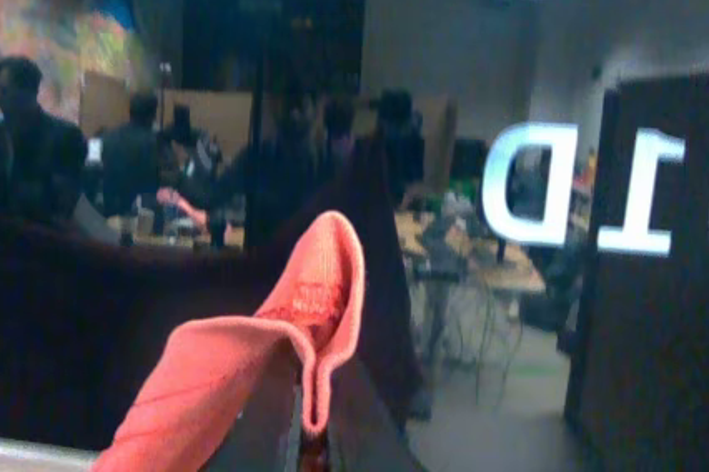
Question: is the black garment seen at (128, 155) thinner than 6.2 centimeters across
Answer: yes

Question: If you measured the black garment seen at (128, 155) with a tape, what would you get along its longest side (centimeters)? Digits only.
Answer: 6.6

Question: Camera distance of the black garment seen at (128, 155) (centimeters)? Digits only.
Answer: 43.3

